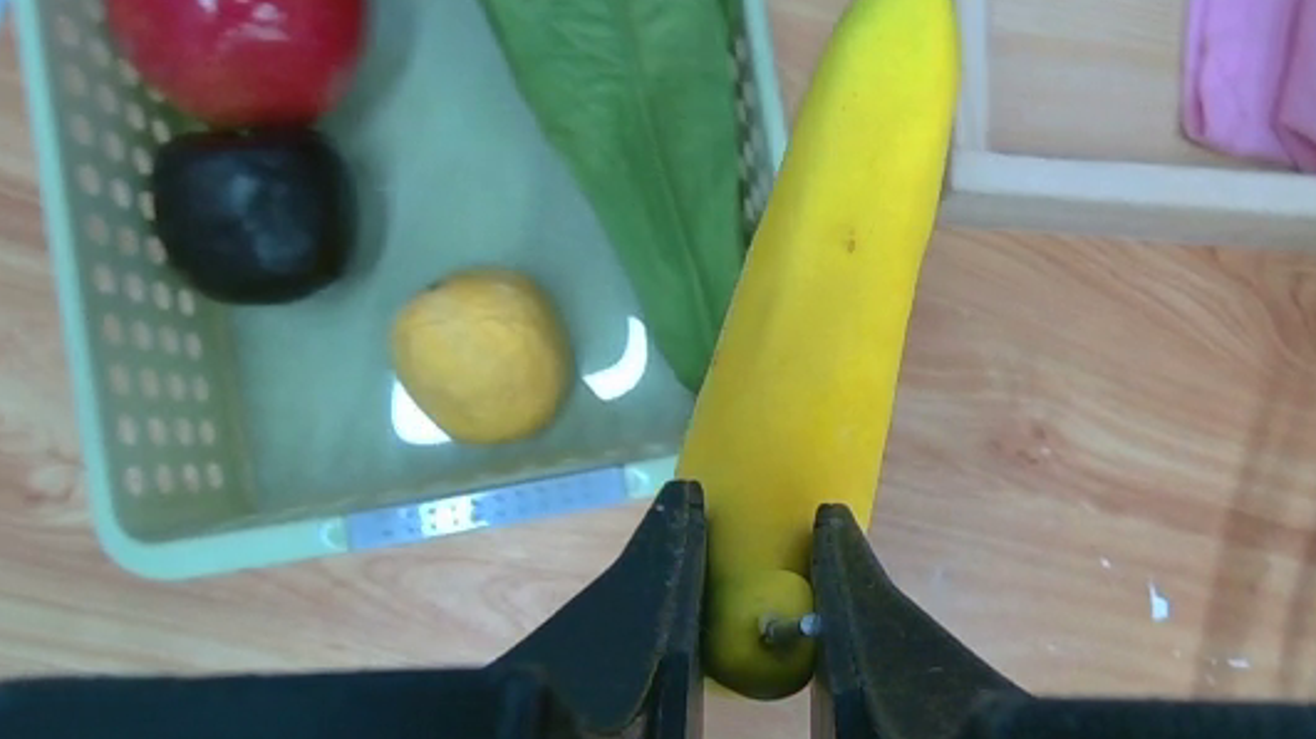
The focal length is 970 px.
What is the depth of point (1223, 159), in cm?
40.0
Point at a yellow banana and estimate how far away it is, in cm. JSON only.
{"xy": [789, 425], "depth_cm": 14.7}
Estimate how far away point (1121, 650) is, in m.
0.39
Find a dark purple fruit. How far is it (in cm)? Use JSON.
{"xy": [254, 209], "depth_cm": 29.9}
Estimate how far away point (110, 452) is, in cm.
26.7
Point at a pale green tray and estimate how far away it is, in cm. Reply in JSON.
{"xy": [249, 437], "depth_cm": 34.4}
